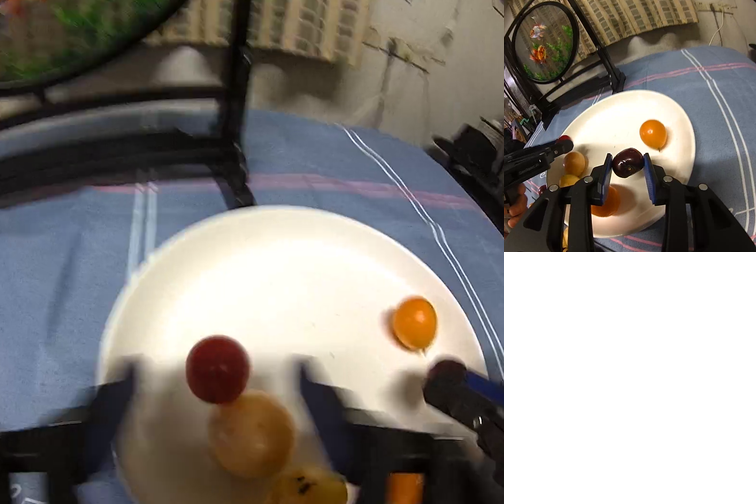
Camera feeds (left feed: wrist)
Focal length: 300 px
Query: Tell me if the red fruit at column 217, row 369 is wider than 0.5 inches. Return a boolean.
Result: true
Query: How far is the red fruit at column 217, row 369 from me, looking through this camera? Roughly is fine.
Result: approx. 5 inches
